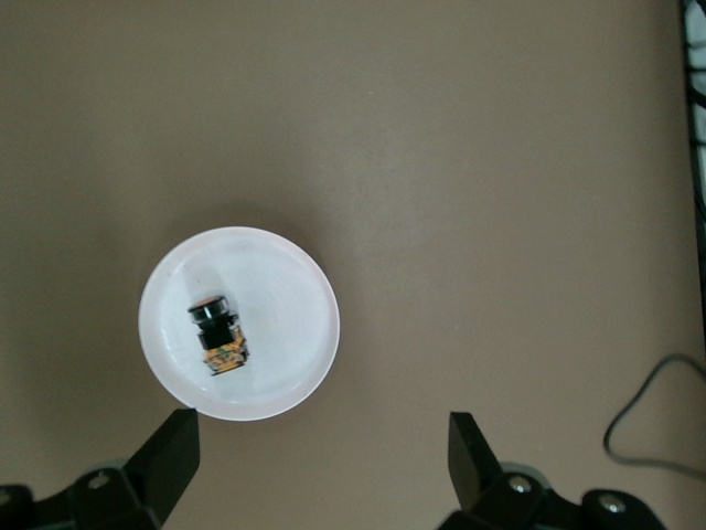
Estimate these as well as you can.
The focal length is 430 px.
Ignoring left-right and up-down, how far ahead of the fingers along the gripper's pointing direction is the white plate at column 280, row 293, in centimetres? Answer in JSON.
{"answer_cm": 24.6}
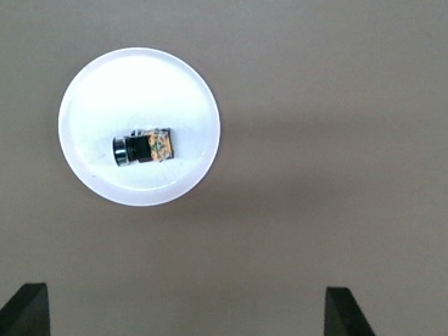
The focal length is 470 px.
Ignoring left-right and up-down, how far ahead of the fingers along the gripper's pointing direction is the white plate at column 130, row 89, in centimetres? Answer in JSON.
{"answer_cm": 39.2}
